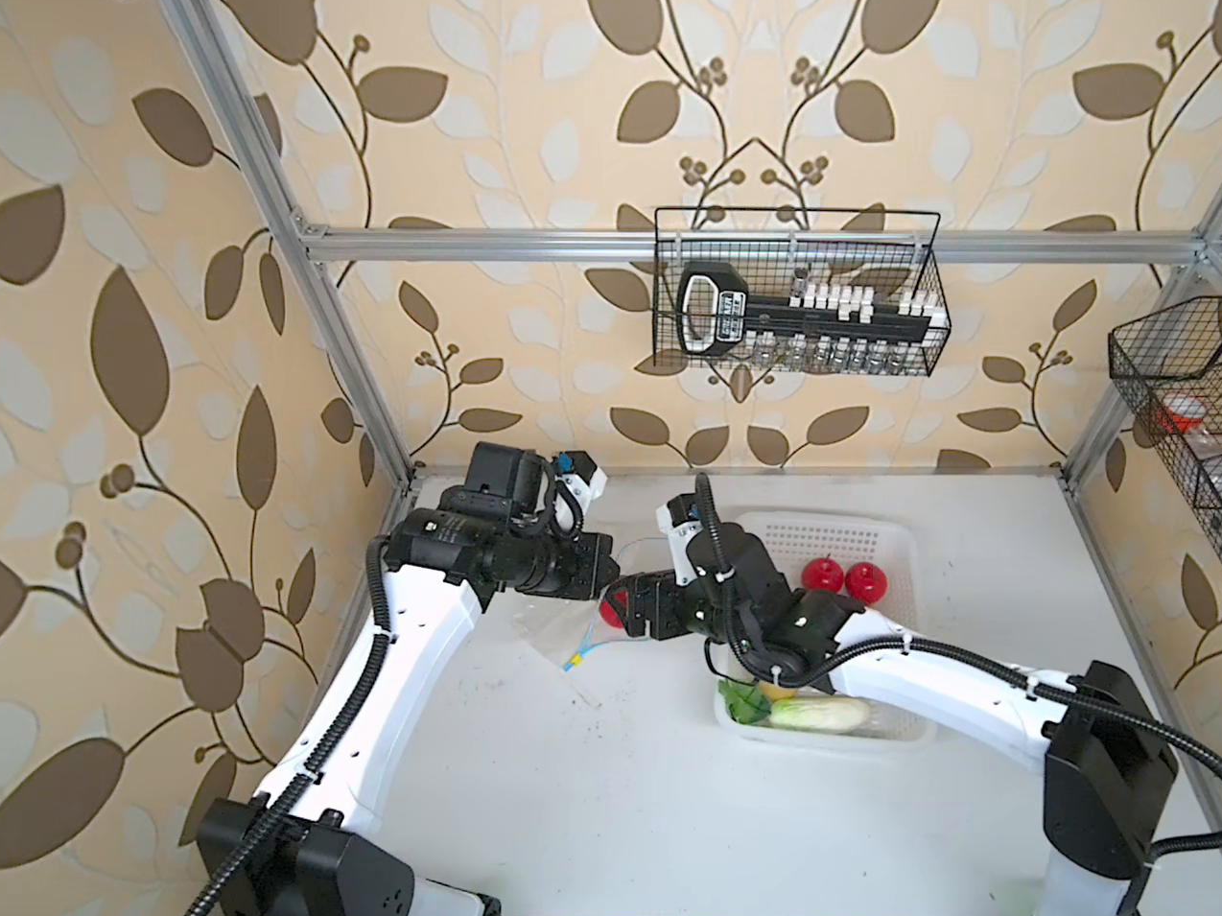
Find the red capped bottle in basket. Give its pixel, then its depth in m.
(1184, 412), 0.816 m
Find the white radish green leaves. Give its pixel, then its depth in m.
(744, 705), 0.876 m
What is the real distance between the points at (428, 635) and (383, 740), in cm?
7.2
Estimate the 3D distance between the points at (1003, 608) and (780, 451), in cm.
44.6
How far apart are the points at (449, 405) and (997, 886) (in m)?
1.04
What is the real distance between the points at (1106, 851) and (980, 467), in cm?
88.9
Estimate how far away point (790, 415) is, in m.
1.17
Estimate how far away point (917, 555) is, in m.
0.98
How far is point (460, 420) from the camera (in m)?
1.19
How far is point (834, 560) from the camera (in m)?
1.04
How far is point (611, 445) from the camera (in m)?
1.21
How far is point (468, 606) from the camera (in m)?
0.52
